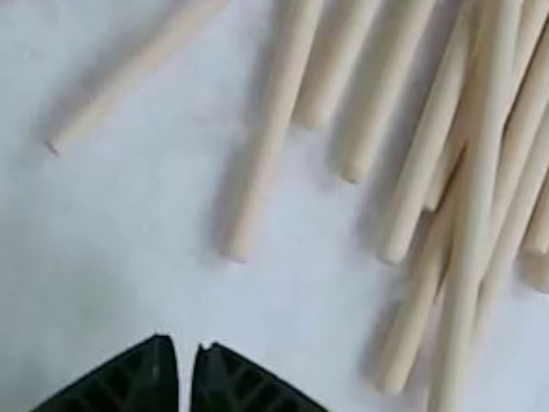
Q: What depth does the camera see the chopsticks near 469,109 at? Reply in plain English.
A: The camera is separated from the chopsticks near 469,109 by 17.4 cm.
Q: What depth does the camera see the point at 125,213 at? Reply in plain English.
A: The camera is separated from the point at 125,213 by 15.1 cm.
Q: What depth does the camera see the point at 99,314 at? Reply in plain English.
A: The camera is separated from the point at 99,314 by 14.7 cm.
